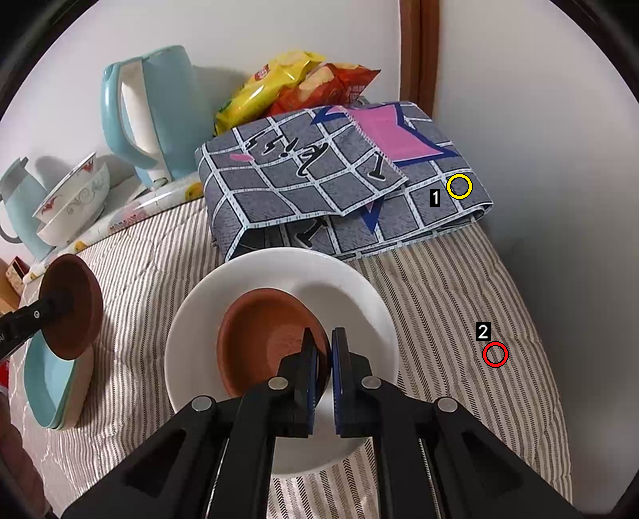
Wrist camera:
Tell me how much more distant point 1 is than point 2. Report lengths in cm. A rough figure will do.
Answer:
4 centimetres
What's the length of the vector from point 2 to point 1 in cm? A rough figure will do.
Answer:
15 centimetres
